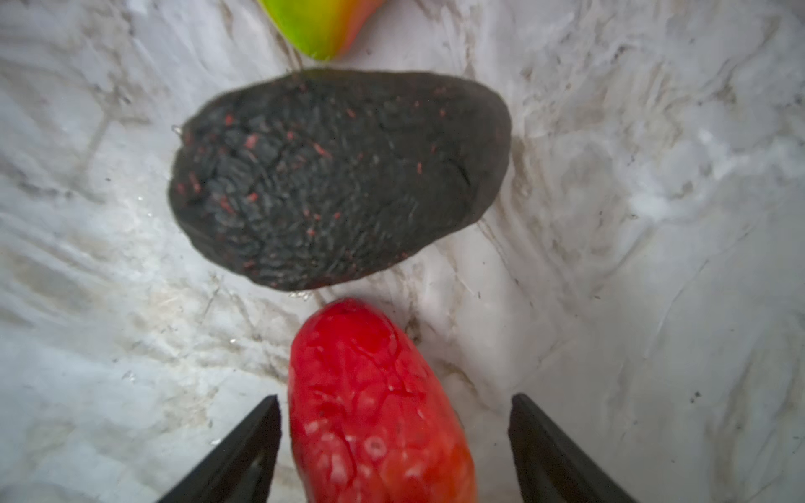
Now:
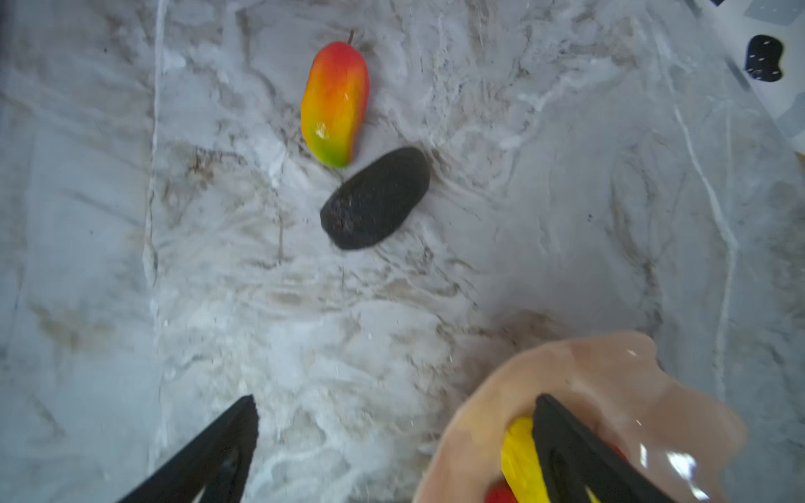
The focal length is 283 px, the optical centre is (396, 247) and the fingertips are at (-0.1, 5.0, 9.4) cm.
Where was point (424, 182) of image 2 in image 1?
[487, 190]
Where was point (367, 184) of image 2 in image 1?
[352, 116]
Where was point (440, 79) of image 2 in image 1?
[595, 9]
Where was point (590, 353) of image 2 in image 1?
out of view
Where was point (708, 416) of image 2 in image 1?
out of view
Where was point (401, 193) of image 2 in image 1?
[425, 191]
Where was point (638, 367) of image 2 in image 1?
out of view
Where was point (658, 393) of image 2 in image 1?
out of view
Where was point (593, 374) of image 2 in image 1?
out of view
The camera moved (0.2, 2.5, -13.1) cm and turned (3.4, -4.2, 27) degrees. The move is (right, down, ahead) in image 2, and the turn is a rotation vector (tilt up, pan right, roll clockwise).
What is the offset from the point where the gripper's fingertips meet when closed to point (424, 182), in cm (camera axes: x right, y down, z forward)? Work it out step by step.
Match in image 1: (487, 190)
Lens distortion: small
Corrected for the turn = (487, 190) rotated by (-3.4, 4.2, -27) degrees = (476, 166)
Shift in x = 476 − 424 = 52 px
Pixels from centre = 476 − 396 = 80 px
Depth = (focal length × move right − pixels from centre × move ahead) ÷ shift = (283 × 0.2 − 80 × (-13.1)) ÷ 52 = (56.6 − (-1048)) ÷ 52 = 1104.6 ÷ 52 = 21.2 cm
Right of the camera ≈ 2.1 cm
Down from the camera ≈ -4.6 cm
Offset = (right, down, depth) − fingertips = (2.1, -4.6, 21.2) − (-0.1, 5.0, 9.4) = (2.2, -9.6, 11.8) cm
Between the fingers? no
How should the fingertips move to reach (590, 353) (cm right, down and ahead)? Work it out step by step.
Match in image 1: out of view, so can't triangulate
Depth by eye ≈ 20.2 cm
Right of the camera ≈ 13.9 cm
Down from the camera ≈ 7.1 cm
Offset = (right, down, depth) − fingertips = (13.9, 7.1, 20.2) − (-0.1, 5.0, 9.4) = (14.0, 2.1, 10.8) cm
Between the fingers? no
